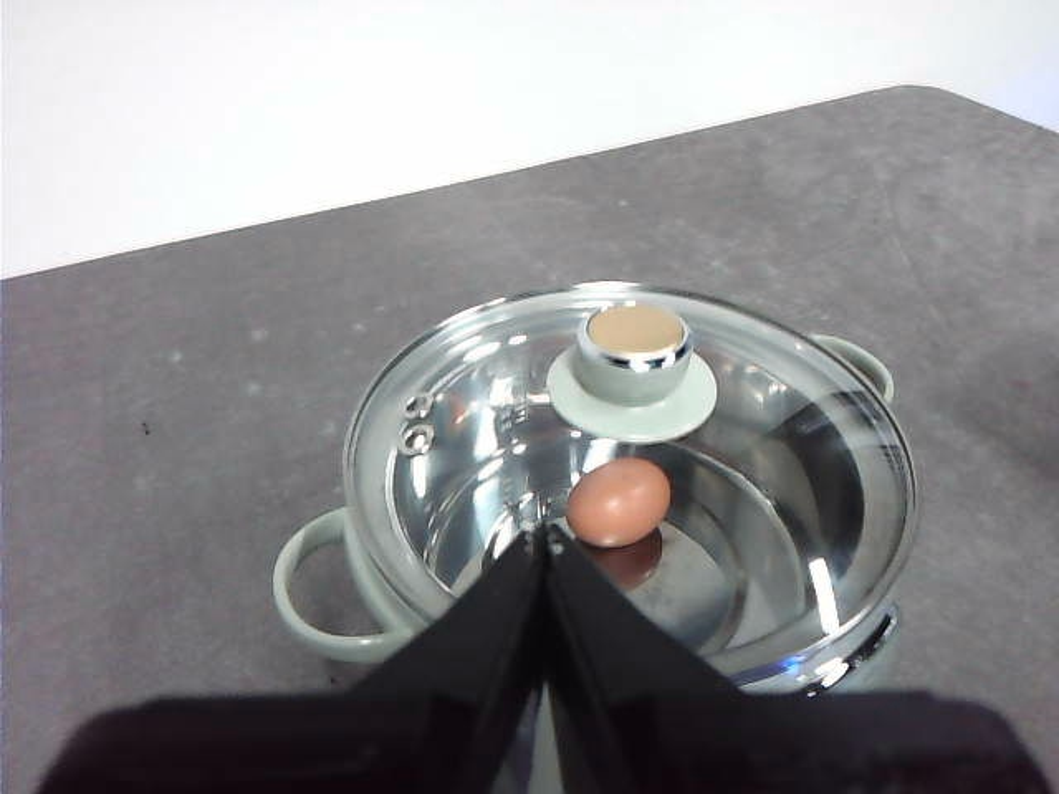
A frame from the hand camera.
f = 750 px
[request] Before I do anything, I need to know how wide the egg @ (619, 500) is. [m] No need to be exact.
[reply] It measures about 0.06 meters.
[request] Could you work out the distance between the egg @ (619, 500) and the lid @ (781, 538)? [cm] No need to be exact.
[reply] The distance is about 8 centimeters.
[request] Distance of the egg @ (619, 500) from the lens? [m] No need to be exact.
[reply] About 0.38 meters from the camera.
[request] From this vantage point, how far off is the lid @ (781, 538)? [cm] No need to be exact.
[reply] The lid @ (781, 538) sits about 38 centimeters away.
